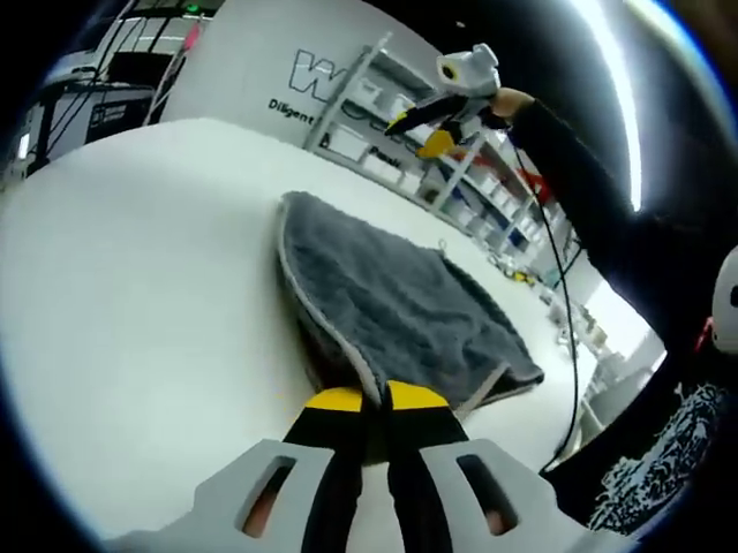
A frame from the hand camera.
4 m — is the spot at pixel 323,104 closer than that to the camera? (Y/N) Answer: Y.
What is the depth value of the spot at pixel 220,325? I need it in m. No need to be exact. Answer: ~0.12 m.
Tell me: the spot at pixel 220,213 or the spot at pixel 490,234, which is nearer the camera? Answer: The spot at pixel 220,213.
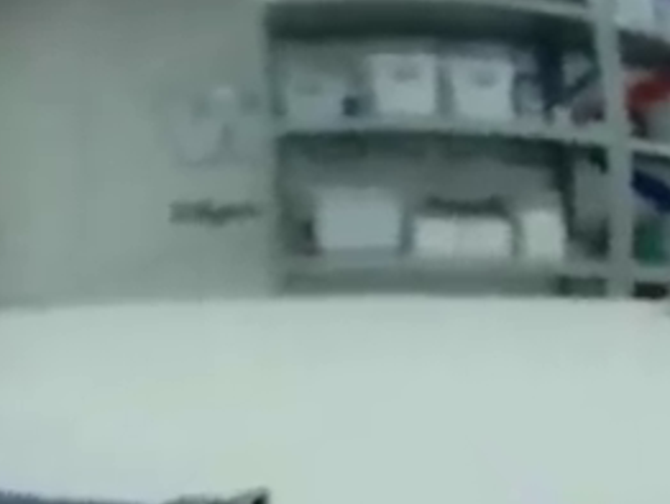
4 m — is the spot at pixel 515,234 closer than that to the camera? (Y/N) Answer: Y.
What is the depth value of the spot at pixel 471,152? I need it in m. No need to be exact. Answer: ~2.79 m.
Tell me: the spot at pixel 292,216 or the spot at pixel 436,500, which is nearer the camera? Answer: The spot at pixel 436,500.
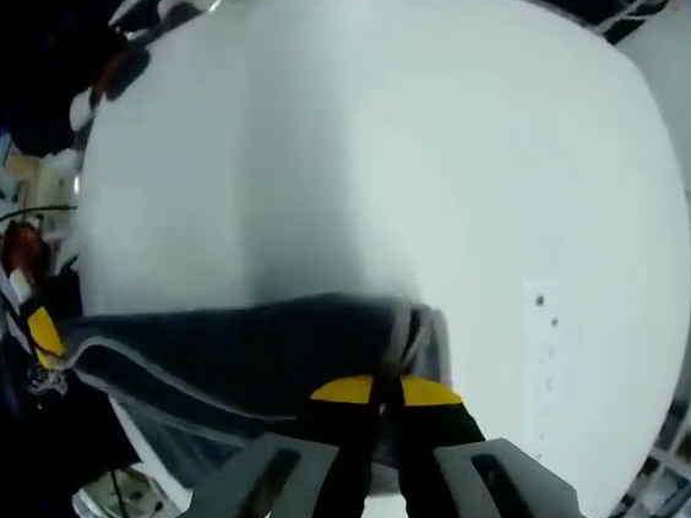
0.51 m — is the spot at pixel 185,189 closer than that to the camera? (Y/N) Answer: Y.
What is the depth value of the spot at pixel 252,306? I need it in m. No need to be exact. Answer: ~0.21 m.
